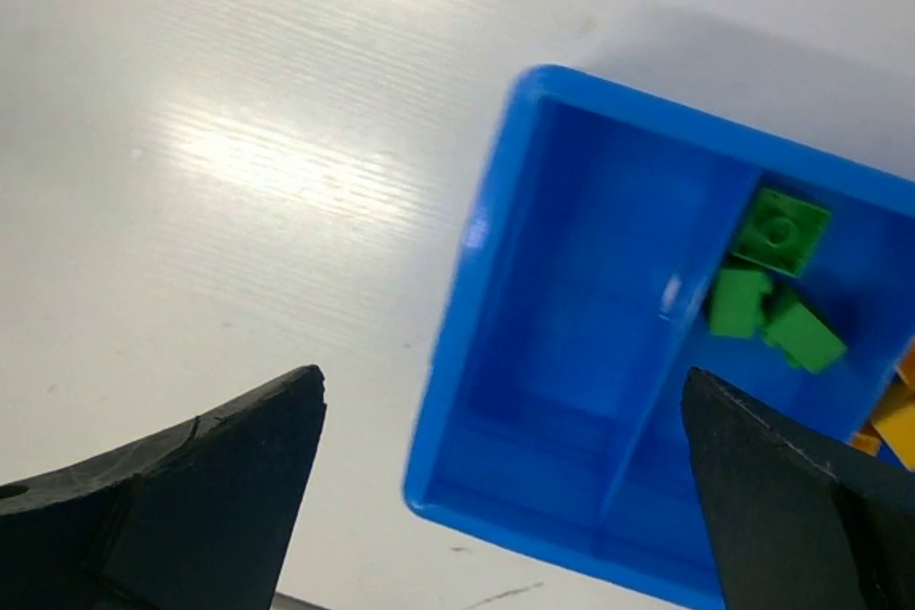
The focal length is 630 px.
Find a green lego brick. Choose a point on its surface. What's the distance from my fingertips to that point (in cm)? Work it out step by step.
Where the fingertips would meet: pixel (499, 382), depth ≈ 14.9 cm
Green lego brick: pixel (785, 226), depth ≈ 27.0 cm
Forward = object depth − fingertip depth = 27.0 − 14.9 = 12.1 cm
Right of the fingertips ≈ 11.9 cm
Down from the fingertips ≈ -5.2 cm
Total distance = √(forward² + right² + down²) = √(12.1² + 11.9² + (-5.2)²) = 17.7 cm
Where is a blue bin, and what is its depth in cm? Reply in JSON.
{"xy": [550, 449], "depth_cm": 33.6}
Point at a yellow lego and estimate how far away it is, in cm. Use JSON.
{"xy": [904, 419], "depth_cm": 28.2}
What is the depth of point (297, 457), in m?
0.134
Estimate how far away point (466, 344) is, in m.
0.244
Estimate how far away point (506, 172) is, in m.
0.216
